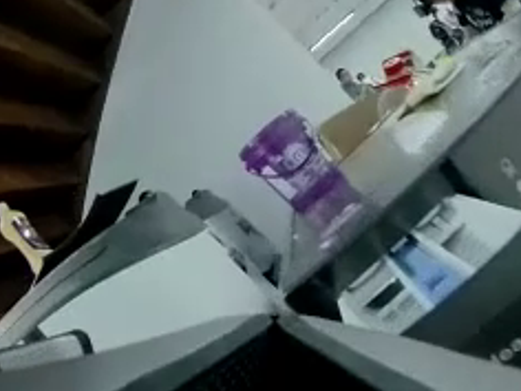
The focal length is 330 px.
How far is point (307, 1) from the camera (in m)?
4.350
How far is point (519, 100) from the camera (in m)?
0.275
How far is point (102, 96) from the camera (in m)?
1.691
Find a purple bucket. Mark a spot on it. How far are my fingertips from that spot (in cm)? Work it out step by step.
Where the fingertips would meet: pixel (255, 312), depth ≈ 10.7 cm
Purple bucket: pixel (283, 151), depth ≈ 66.6 cm
Forward = object depth - fingertip depth = 66.6 - 10.7 = 55.9 cm
Right of the fingertips ≈ 2.2 cm
Down from the fingertips ≈ -6.0 cm
Straight-line distance = √(forward² + right² + down²) = √(55.9² + 2.2² + (-6.0)²) = 56.3 cm
